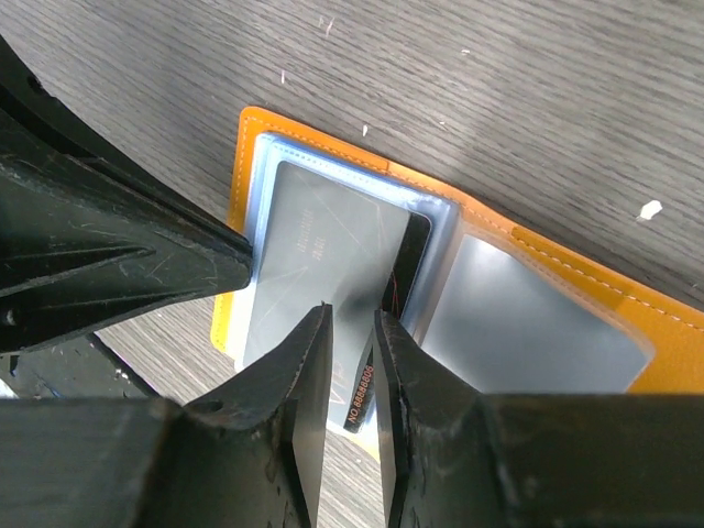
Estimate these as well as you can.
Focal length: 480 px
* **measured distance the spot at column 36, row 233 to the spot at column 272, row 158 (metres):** 0.070
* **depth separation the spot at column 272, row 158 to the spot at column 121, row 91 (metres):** 0.043
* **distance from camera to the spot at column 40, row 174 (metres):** 0.115
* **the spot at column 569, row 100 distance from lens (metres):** 0.116
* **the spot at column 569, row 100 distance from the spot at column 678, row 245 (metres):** 0.044
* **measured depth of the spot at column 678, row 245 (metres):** 0.112
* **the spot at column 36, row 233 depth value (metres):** 0.130
